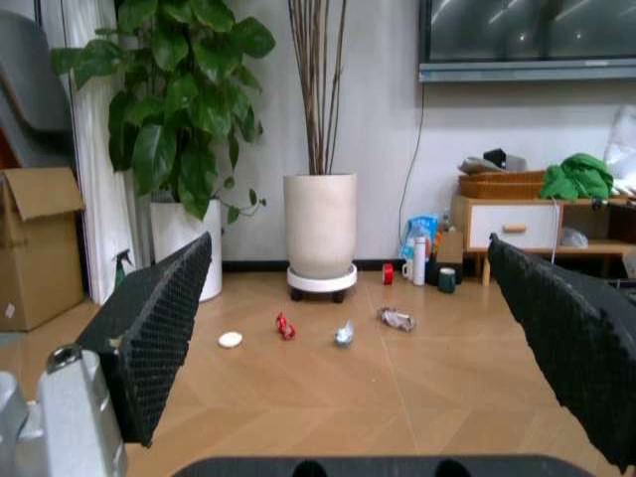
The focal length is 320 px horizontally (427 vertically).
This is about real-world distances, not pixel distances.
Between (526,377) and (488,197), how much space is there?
921 mm

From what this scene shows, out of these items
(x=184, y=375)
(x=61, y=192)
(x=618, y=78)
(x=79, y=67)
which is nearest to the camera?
(x=184, y=375)

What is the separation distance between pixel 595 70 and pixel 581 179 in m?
0.492

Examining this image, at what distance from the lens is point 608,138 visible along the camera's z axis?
2.007m

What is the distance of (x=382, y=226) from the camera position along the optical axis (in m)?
2.140

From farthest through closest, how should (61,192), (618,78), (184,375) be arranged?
(618,78)
(61,192)
(184,375)

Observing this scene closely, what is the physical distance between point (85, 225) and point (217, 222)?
2.217 feet

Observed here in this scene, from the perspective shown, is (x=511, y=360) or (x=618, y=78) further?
(x=618, y=78)

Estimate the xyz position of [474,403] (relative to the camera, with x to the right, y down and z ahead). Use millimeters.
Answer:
(493, 377, 986)

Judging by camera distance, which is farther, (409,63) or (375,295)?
(409,63)

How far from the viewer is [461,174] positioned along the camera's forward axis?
207.5 cm

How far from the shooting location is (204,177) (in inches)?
61.30

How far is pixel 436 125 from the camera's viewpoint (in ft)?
6.721

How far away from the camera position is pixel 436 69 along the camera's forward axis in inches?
73.10

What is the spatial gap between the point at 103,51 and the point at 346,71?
130.3 centimetres

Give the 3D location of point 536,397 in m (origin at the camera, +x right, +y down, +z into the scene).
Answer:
(0.697, 0.371, 1.002)

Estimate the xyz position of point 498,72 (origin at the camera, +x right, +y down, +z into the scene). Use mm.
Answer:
(1062, -734, 1843)

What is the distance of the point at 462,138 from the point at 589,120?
0.787 metres

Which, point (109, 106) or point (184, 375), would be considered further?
point (109, 106)

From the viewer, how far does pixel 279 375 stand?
113.4 cm

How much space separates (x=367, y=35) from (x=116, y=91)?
143.4 centimetres

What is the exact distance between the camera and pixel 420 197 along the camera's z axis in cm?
211.0

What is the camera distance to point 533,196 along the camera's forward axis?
1799mm
